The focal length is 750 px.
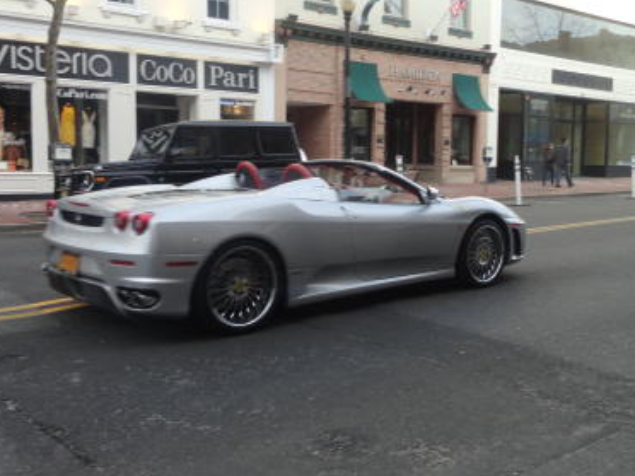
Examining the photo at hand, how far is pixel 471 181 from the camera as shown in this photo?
88.0ft

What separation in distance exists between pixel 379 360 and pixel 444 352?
1.63 feet

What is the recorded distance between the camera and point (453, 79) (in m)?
25.7

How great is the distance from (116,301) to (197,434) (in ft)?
6.04

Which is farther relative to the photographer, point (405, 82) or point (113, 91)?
point (405, 82)

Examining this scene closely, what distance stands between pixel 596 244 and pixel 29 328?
24.5 feet

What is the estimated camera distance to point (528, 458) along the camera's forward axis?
3.47 m

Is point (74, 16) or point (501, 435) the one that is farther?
point (74, 16)

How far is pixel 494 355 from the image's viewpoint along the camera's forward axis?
5057 mm

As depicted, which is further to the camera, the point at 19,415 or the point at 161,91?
the point at 161,91

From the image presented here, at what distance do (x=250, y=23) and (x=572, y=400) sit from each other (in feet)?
61.6

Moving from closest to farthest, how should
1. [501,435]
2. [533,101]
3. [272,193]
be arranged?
[501,435] < [272,193] < [533,101]

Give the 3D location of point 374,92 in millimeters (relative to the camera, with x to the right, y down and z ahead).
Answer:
(1803, -4556, 23402)

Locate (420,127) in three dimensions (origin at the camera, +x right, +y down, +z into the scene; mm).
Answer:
(3664, -3935, 26297)

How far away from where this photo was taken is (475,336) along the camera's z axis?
553 cm

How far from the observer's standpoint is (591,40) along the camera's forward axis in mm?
30406

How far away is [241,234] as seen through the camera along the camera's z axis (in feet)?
18.3

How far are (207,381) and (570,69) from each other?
93.1ft

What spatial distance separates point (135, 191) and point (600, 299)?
4.26 m

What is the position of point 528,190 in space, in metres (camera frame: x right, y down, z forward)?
(6.72, -1.52, 23.38)

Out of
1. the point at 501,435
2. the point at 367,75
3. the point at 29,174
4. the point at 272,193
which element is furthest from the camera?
the point at 367,75

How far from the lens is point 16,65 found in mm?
18017

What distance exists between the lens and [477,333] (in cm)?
562
